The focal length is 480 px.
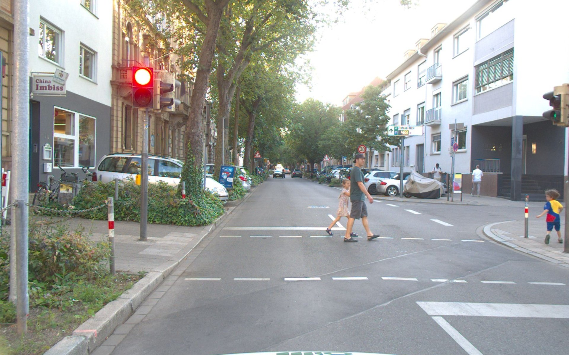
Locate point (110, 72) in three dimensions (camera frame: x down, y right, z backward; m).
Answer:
(-4.74, -8.63, -23.17)

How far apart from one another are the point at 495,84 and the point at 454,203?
850cm

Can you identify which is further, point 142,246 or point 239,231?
point 239,231

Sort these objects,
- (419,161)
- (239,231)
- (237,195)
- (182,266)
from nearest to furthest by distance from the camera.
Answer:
1. (182,266)
2. (239,231)
3. (237,195)
4. (419,161)

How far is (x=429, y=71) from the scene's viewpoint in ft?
118

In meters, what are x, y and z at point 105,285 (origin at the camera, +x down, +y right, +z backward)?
(1.25, -2.18, -5.68)

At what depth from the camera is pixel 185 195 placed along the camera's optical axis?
11.8 meters

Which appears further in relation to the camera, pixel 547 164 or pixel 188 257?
pixel 547 164

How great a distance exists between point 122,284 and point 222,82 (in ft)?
50.9

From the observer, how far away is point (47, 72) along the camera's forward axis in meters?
16.8

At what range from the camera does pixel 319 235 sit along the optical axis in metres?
10.8

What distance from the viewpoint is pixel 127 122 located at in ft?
86.3

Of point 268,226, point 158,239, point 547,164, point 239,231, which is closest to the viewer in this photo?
point 158,239

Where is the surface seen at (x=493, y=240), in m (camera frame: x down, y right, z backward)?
(1.41, 4.62, -10.82)

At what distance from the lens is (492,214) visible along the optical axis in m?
16.4

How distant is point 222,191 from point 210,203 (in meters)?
3.08

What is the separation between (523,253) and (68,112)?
17.3 meters

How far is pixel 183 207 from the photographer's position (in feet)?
38.5

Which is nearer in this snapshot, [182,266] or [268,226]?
[182,266]

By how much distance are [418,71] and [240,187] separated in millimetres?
25776

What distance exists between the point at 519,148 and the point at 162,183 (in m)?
17.8

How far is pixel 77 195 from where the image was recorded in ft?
38.8

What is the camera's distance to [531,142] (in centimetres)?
2689
